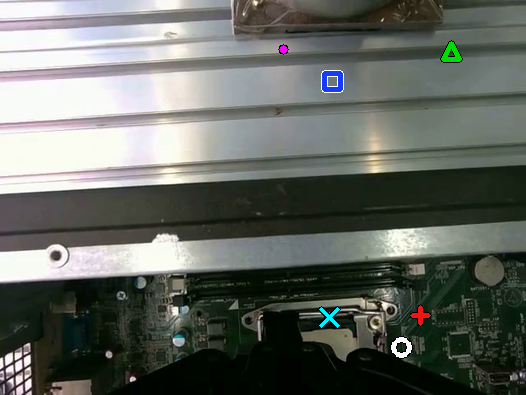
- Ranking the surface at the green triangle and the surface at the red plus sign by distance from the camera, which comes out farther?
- the surface at the green triangle
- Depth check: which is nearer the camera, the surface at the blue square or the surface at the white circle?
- the surface at the white circle
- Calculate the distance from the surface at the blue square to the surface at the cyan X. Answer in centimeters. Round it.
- 17 cm
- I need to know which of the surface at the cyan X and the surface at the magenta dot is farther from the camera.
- the surface at the magenta dot
